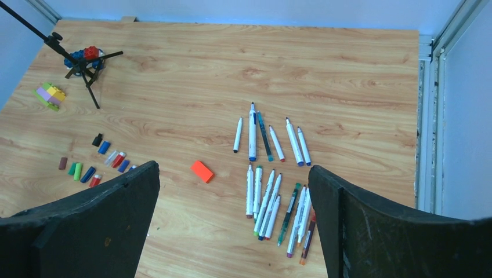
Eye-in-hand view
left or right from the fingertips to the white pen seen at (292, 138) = right
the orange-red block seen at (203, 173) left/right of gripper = left
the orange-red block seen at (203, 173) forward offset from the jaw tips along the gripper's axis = 8 inches
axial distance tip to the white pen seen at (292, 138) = 10 inches
